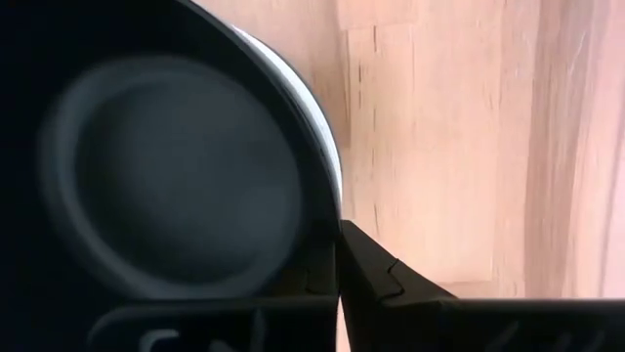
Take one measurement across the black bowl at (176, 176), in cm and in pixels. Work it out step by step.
True size ≈ 12.5 cm
Opposite edges: (41, 177), (299, 177)
Apparent size = 299 - 41 = 258 px
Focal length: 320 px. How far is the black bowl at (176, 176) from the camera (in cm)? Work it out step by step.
Distance = focal length · true size / apparent size = 320 · 12.5 / 258 = 15.5 cm
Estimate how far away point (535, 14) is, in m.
0.183
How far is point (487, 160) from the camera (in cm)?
20.7
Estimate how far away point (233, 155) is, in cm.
14.3
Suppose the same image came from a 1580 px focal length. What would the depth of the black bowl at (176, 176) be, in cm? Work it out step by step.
Distance = focal length · true size / apparent size = 1580 · 12.5 / 258 = 76.6 cm
